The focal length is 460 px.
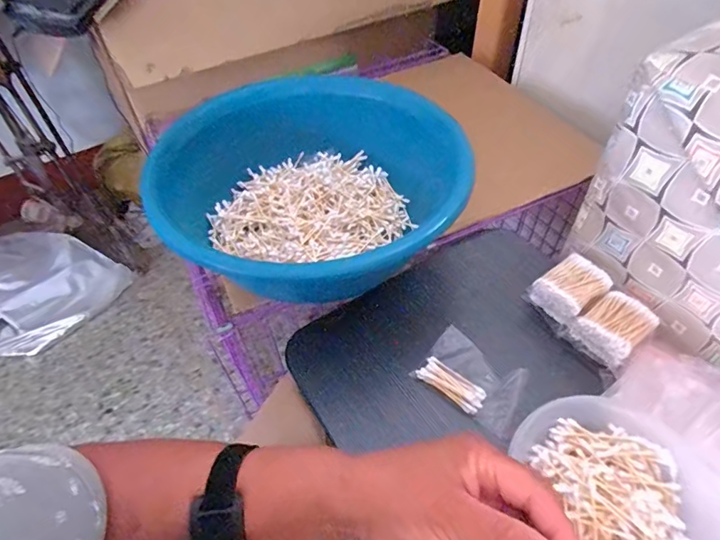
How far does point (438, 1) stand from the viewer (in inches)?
42.37

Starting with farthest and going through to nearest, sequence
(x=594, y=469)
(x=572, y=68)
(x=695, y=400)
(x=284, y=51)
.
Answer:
(x=284, y=51) → (x=572, y=68) → (x=695, y=400) → (x=594, y=469)

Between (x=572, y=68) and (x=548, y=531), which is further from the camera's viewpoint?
(x=572, y=68)

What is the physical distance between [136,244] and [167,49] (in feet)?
2.404

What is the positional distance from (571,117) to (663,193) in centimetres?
44.4

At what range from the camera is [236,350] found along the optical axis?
3.669 ft

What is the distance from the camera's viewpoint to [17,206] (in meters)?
1.284

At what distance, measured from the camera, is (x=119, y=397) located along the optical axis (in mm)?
1046

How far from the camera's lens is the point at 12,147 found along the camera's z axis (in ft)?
3.341

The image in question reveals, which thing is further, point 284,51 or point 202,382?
point 202,382

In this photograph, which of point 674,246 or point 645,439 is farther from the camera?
point 674,246

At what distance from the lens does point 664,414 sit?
45.1 cm

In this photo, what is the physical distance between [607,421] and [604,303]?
153 mm

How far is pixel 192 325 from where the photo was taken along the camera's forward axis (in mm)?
1146

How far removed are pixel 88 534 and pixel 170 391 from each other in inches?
34.19

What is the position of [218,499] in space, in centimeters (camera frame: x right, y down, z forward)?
(-9.3, 15.1, 30.1)

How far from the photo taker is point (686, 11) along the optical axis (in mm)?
686

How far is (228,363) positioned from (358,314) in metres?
0.598

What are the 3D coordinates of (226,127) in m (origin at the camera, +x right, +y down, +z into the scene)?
(-0.189, -0.201, 0.644)

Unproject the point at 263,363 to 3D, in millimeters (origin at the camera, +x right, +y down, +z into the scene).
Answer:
(-236, 229, 1116)

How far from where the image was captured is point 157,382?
1075 mm

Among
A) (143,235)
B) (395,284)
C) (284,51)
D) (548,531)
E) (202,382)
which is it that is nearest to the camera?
(548,531)

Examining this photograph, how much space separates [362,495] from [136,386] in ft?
3.138
